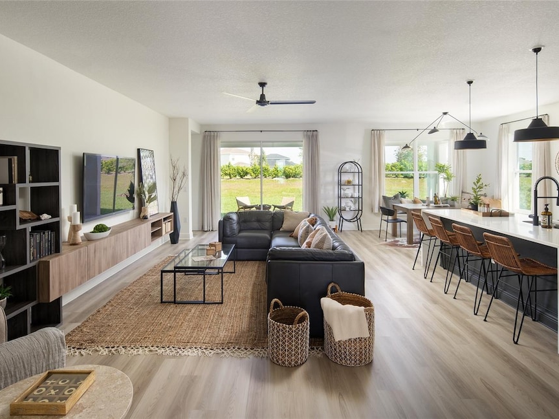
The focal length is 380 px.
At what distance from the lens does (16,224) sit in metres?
2.92

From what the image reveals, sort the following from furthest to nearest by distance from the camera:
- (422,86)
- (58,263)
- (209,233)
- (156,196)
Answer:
(209,233), (156,196), (422,86), (58,263)

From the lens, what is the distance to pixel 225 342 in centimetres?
313

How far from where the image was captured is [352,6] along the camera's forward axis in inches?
110

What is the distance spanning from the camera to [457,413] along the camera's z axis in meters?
2.19

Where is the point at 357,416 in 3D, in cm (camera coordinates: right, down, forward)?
(44, 118, 216)

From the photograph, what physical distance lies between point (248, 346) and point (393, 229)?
6.35m

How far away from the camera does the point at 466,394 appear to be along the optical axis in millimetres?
2392

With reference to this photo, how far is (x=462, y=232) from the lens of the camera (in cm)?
406

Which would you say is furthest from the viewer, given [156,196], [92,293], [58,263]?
[156,196]

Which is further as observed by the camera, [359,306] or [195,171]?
[195,171]

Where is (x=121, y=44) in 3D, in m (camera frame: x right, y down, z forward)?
(-1.49, -1.56, 3.52)

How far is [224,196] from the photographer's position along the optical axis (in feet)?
31.5

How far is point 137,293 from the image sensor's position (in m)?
4.43

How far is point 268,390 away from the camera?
2.42 metres

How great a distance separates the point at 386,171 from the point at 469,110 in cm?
275

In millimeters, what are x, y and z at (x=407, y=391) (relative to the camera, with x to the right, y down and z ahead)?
(811, 1159, 2419)

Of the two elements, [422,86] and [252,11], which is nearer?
[252,11]

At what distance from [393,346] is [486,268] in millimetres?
2133

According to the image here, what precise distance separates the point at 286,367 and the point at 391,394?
739mm

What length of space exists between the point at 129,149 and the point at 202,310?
3.44 metres

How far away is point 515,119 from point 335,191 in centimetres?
406

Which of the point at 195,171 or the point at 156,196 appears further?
the point at 195,171
